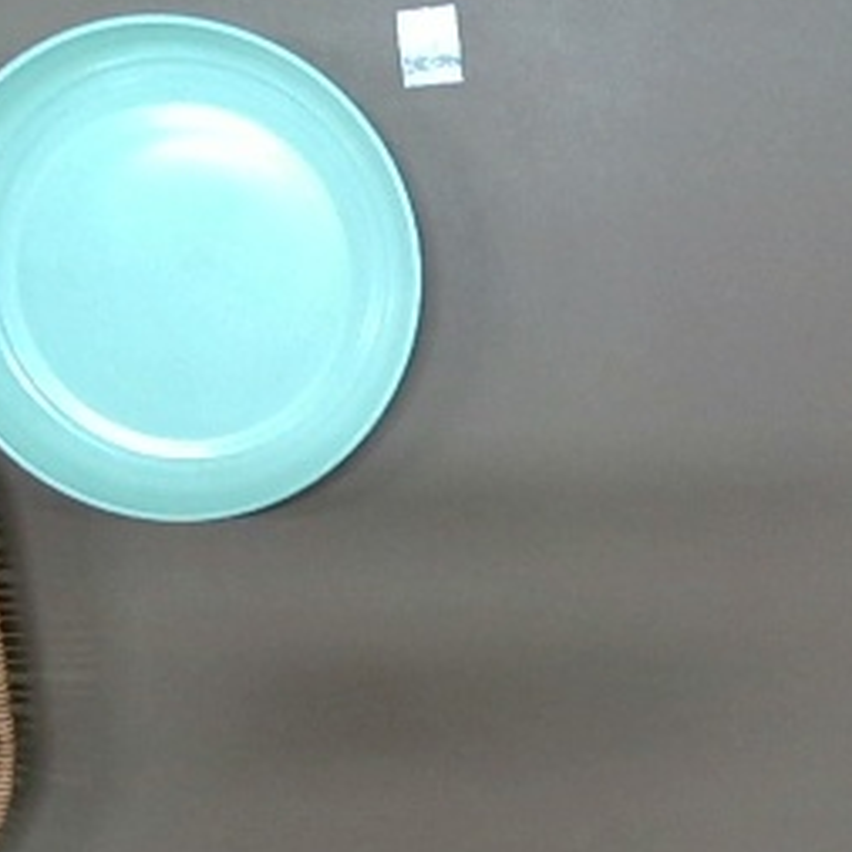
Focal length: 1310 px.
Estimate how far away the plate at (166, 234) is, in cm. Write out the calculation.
Actual span ≈ 19.8 cm
Edges: (168, 15), (168, 520)
Apparent span = 520 − 15 = 505 px
Distance = focal length × actual span ÷ apparent span = 1310 × 19.8 ÷ 505 = 51.4 cm
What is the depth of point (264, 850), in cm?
59.1
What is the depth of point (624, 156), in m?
0.530
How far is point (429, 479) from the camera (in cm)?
55.7
